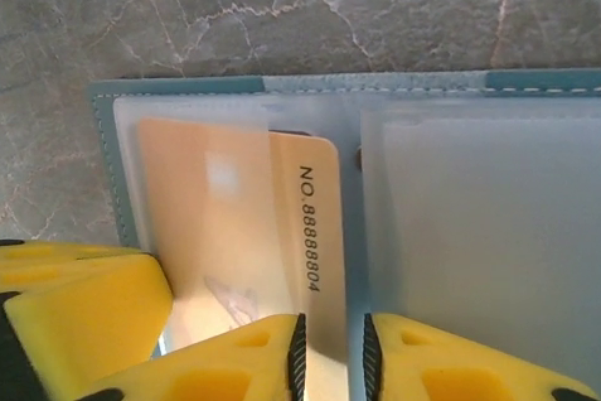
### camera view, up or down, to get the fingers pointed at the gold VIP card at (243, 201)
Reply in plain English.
Per the wrist feed, pointing the jaws at the gold VIP card at (243, 201) needs a move up.

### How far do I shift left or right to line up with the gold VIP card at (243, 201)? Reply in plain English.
The horizontal offset in the image from the tool tip to the gold VIP card at (243, 201) is 1.9 centimeters to the left.

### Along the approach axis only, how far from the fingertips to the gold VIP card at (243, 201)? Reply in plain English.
The forward distance from the fingertips along the tool axis to the gold VIP card at (243, 201) is 1.8 centimeters.

